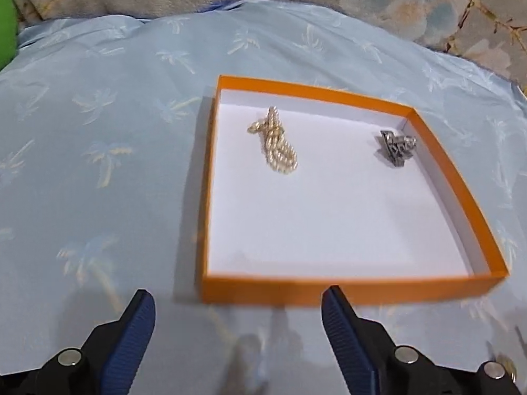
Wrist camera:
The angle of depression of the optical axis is 45°.
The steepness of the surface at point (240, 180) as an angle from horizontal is 1°.
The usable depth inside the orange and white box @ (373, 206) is 2.9cm.
